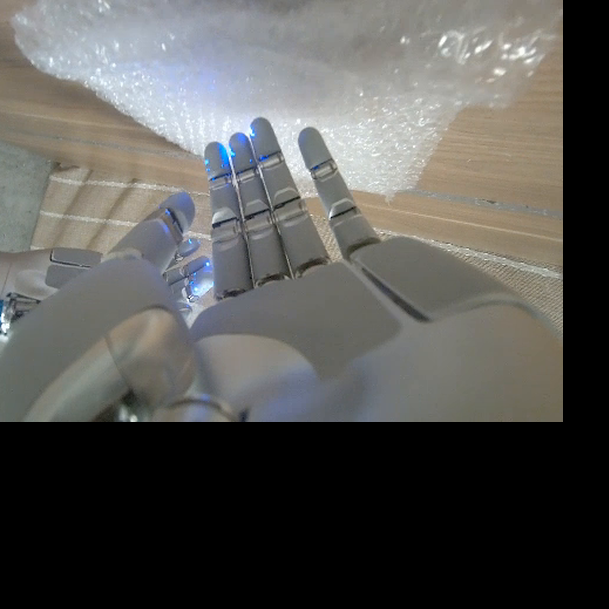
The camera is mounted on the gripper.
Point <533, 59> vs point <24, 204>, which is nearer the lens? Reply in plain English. Weighing point <533, 59> against point <24, 204> for camera distance, the nearer is point <533, 59>.
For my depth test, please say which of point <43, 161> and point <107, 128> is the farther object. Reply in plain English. Measured from the camera, the farther of point <43, 161> and point <107, 128> is point <43, 161>.
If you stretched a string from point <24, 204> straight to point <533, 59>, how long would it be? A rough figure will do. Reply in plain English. As the crow flies, point <24, 204> to point <533, 59> is 110 centimeters.
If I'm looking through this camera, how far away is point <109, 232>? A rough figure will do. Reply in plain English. From the look of it, point <109, 232> is 71 centimeters from the camera.
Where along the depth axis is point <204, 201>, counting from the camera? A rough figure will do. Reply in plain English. From where the picture was taken, point <204, 201> is about 68 centimeters away.
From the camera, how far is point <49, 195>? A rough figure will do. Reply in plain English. The image puts point <49, 195> at a depth of 76 centimeters.
